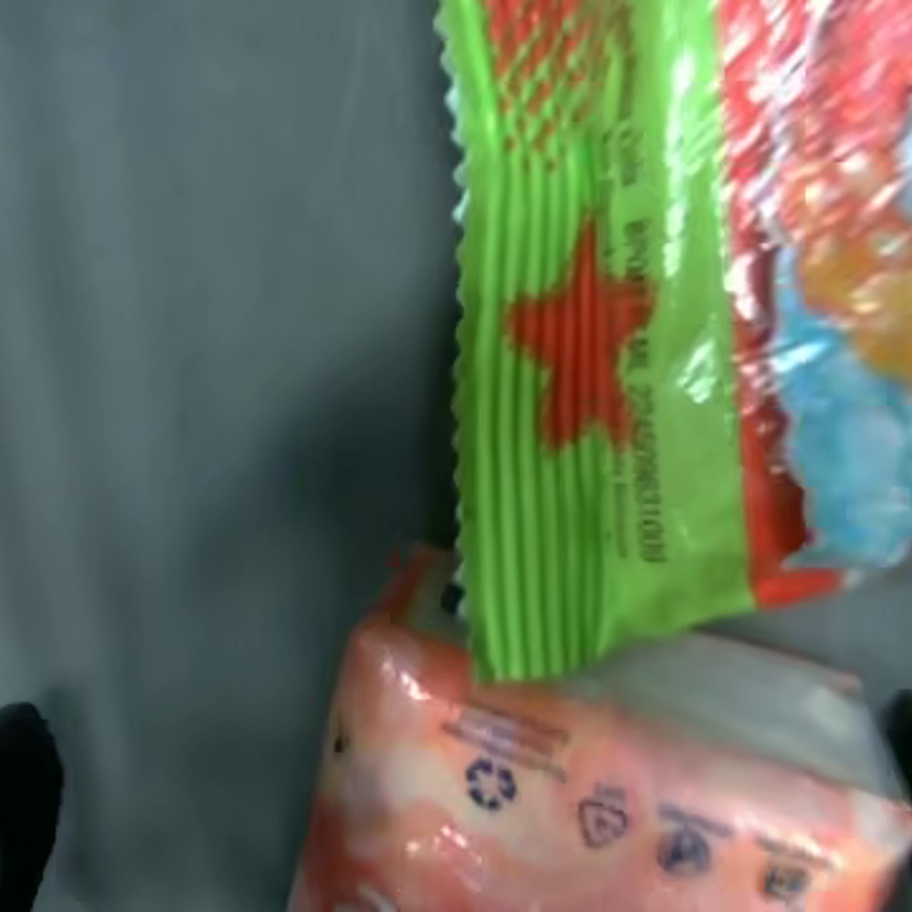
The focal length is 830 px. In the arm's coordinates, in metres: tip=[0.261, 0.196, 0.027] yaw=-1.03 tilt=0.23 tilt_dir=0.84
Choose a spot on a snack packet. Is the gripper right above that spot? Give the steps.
Snack packet: pixel (586, 330)
Where the gripper would land: (475, 749)
Error right in the picture ≈ 0.010 m
Error up in the picture ≈ 0.049 m
Picture right, in the arm's axes = (cos(yaw), sin(yaw)) = (cos(-1.03), sin(-1.03)) = (0.515, -0.857)
Picture up, in the arm's axes = (-sin(yaw), cos(yaw)) = (0.857, 0.515)
Move = error right × picture right + error up × picture up = 0.010 × (0.515, -0.857) + 0.049 × (0.857, 0.515) = (0.047, 0.017) m
Target = tip + move = (0.261, 0.196) + (0.047, 0.017) = (0.308, 0.213) m
Distance to move = √(0.047² + 0.017²) = 0.050 m
Lined up (within 0.02 m)? 0.050 ≥ 0.02, so no
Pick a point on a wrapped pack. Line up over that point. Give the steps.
Wrapped pack: pixel (609, 786)
Where the gripper would land: (475, 749)
Error right in the picture ≈ 0.013 m
Error up in the picture ≈ 0.011 m (measured in the arm's xy plane; from this camera angle, the point appears below the landing spot)
Picture right, in the arm's axes = (cos(yaw), sin(yaw)) = (cos(-1.03), sin(-1.03)) = (0.515, -0.857)
Picture up, in the arm's axes = (-sin(yaw), cos(yaw)) = (0.857, 0.515)
Move = error right × picture right + error up × picture up = 0.013 × (0.515, -0.857) + 0.011 × (0.857, 0.515) = (0.016, -0.005) m
Target = tip + move = (0.261, 0.196) + (0.016, -0.005) = (0.277, 0.191) m
Distance to move = √(0.016² + (-0.005)²) = 0.017 m
Lined up to begin with (within 0.02 m)? 0.017 < 0.02, so yes
